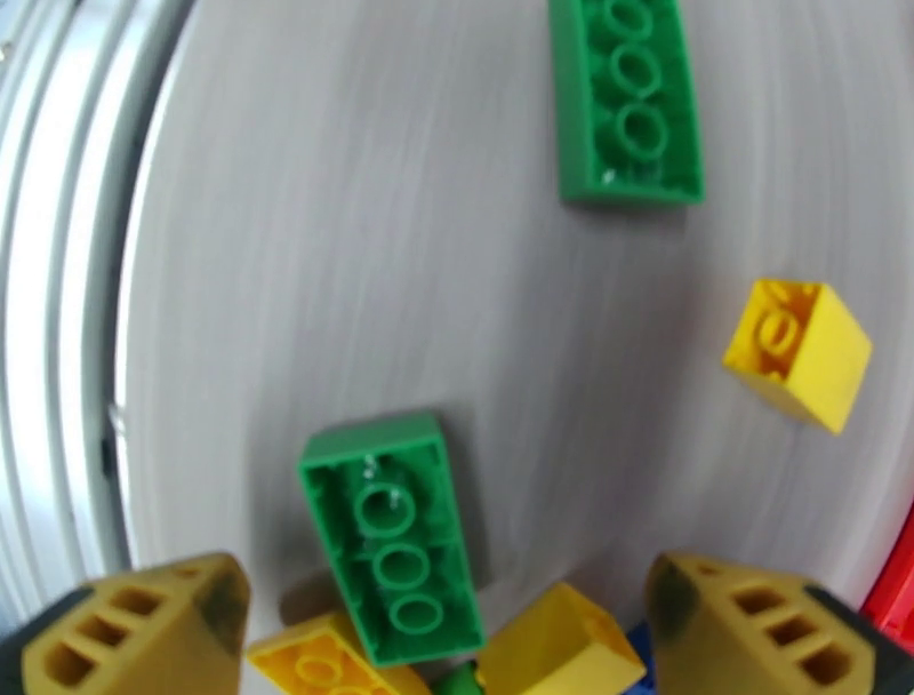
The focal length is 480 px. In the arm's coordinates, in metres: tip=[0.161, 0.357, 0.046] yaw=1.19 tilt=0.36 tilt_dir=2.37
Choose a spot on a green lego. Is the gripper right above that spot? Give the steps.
Green lego: at (376, 481)
Going straight down, the gripper lands at: (453, 554)
Offset right in the image ~ -0.017 m
Offset up in the image ~ 0.019 m
Image right, in the arm's axes = (cos(yaw), sin(yaw)) = (cos(1.19), sin(1.19)) = (0.372, 0.928)
Image up, in the arm's axes = (-sin(yaw), cos(yaw)) = (-0.928, 0.372)
Move = offset right * image right + offset up * image up = -0.017 * (0.372, 0.928) + 0.019 * (-0.928, 0.372) = (-0.024, -0.009) m
Goal = tip + move = (0.161, 0.357) + (-0.024, -0.009) = (0.137, 0.348) m
Length of the move = sqrt((-0.024)**2 + (-0.009)**2) = 0.026 m
Lined up (within 0.02 m)? 0.026 >= 0.02, so no
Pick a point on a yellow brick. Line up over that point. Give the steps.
Yellow brick: at (798, 349)
Going straight down, the gripper lands at: (453, 554)
Offset right in the image ~ 0.098 m
Offset up in the image ~ 0.046 m
Image right, in the arm's axes = (cos(yaw), sin(yaw)) = (cos(1.19), sin(1.19)) = (0.372, 0.928)
Image up, in the arm's axes = (-sin(yaw), cos(yaw)) = (-0.928, 0.372)
Move = offset right * image right + offset up * image up = 0.098 * (0.372, 0.928) + 0.046 * (-0.928, 0.372) = (-0.006, 0.108) m
Goal = tip + move = (0.161, 0.357) + (-0.006, 0.108) = (0.155, 0.465) m
Length of the move = sqrt((-0.006)**2 + 0.108**2) = 0.108 m
Lined up already (within 0.02 m)? 0.108 >= 0.02, so no
